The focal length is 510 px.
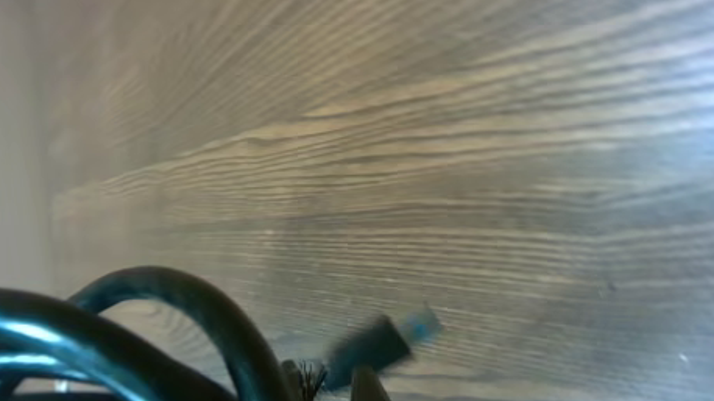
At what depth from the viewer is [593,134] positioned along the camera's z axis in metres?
0.224

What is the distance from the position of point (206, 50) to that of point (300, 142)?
0.164 m

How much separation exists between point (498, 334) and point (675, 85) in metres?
0.140

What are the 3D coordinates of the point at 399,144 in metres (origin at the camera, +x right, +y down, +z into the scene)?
(0.025, -0.033, 0.302)

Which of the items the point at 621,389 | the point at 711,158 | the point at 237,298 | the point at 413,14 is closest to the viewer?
the point at 711,158

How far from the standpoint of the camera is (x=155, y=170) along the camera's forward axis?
56.0cm

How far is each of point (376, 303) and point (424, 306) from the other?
3.9 centimetres

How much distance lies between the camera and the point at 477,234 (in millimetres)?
268

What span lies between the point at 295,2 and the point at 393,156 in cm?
14.7

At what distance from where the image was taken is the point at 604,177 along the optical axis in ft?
0.726

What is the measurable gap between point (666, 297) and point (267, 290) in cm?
28.7

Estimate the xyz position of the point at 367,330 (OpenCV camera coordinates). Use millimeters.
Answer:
(6, 85, 331)

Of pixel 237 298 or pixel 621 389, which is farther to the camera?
pixel 237 298

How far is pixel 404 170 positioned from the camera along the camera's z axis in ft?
0.989

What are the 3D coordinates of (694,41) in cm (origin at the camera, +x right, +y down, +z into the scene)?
(12.9, -6.1, 19.5)

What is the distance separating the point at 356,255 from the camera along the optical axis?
1.095 feet

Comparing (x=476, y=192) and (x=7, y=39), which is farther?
(x=7, y=39)

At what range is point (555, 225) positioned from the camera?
238mm

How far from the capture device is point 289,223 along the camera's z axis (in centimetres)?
38.5

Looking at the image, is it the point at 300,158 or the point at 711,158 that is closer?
the point at 711,158

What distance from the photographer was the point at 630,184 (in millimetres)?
214

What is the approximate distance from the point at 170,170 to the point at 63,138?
1.364ft

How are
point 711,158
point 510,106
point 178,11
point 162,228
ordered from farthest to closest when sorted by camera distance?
1. point 162,228
2. point 178,11
3. point 510,106
4. point 711,158
